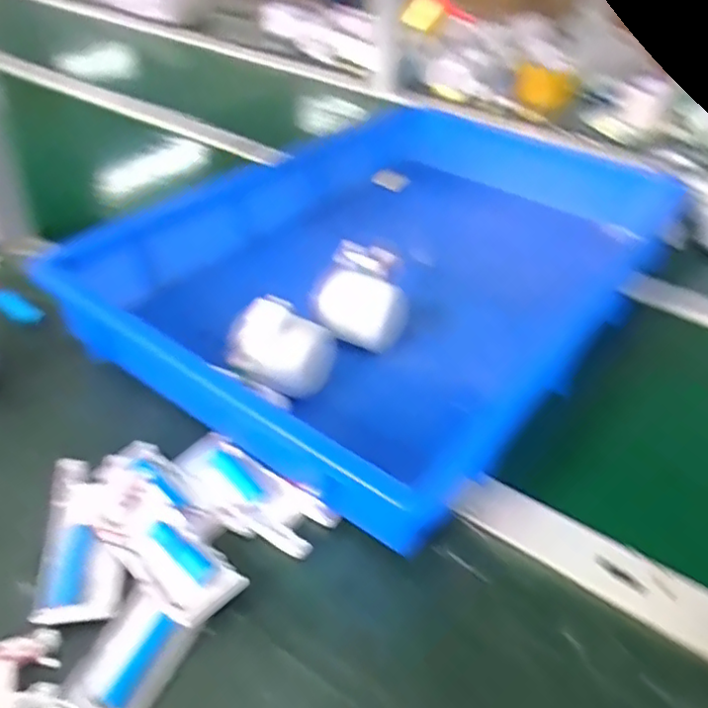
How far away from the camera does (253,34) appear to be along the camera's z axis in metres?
1.32

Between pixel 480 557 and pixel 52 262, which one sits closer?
pixel 480 557

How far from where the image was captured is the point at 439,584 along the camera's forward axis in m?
0.39

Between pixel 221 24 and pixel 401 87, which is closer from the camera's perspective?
pixel 401 87

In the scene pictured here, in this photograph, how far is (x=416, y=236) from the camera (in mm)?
697

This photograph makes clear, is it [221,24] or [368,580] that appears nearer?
[368,580]

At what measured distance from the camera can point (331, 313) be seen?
50.5cm

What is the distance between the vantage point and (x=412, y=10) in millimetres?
1118

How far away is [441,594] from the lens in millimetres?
386

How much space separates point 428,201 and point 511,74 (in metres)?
0.49

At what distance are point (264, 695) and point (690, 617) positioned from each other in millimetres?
251

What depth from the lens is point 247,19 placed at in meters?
1.31

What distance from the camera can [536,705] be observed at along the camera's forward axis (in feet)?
1.10

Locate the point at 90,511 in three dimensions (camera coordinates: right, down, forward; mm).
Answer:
(-162, 97, 391)

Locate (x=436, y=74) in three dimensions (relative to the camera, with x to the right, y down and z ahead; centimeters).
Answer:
(13.5, -45.6, 103.3)

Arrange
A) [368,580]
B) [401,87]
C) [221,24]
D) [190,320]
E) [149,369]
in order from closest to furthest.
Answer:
[368,580] → [149,369] → [190,320] → [401,87] → [221,24]

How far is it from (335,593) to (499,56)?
1.04m

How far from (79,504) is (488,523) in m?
0.26

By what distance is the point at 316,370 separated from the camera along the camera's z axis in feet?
1.57

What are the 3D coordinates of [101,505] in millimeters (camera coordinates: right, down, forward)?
(-157, 95, 395)

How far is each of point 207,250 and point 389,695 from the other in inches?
16.43

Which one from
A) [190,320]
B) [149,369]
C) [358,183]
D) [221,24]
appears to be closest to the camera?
[149,369]
